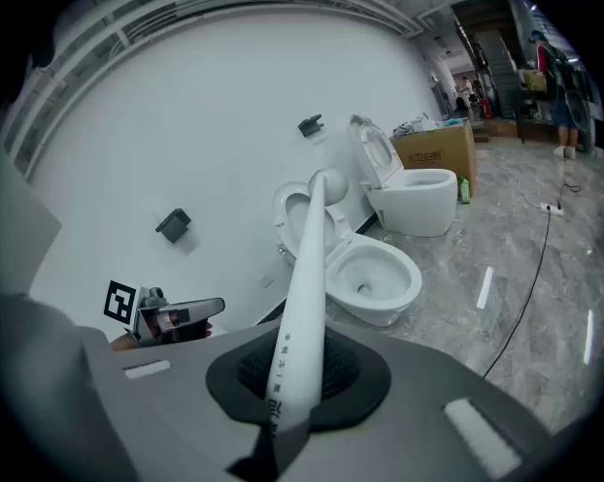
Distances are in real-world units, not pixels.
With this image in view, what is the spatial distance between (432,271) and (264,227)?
1167 millimetres

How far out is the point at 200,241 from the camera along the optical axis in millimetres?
837

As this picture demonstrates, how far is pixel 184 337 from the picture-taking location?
0.578ft

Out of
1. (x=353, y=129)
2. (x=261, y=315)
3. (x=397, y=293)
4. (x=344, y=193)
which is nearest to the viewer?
(x=344, y=193)

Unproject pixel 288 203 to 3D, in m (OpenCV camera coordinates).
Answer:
(-0.067, -0.195, 0.743)

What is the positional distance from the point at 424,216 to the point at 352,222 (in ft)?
2.086

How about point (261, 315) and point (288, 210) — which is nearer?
point (288, 210)

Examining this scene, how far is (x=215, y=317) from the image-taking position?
0.959 meters

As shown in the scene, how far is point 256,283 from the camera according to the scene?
106.7 centimetres

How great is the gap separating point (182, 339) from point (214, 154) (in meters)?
0.983

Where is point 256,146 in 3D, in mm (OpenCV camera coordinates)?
(-299, -629, 868)

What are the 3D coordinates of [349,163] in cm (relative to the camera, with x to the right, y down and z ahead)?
(41.9, -69.5, 120.1)

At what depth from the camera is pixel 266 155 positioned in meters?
0.908

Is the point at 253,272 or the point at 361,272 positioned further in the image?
the point at 253,272

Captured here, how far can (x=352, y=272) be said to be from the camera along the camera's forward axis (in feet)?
2.726

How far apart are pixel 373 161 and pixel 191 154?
121.3 centimetres

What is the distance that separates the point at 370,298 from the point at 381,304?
1.110ft

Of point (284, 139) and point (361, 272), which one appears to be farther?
point (284, 139)

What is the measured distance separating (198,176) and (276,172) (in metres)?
0.504

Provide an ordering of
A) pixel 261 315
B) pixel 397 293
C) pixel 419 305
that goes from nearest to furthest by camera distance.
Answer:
pixel 397 293 < pixel 419 305 < pixel 261 315

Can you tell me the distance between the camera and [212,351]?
0.154 ft

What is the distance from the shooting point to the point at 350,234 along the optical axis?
0.814m

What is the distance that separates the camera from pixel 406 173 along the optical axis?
1021 mm
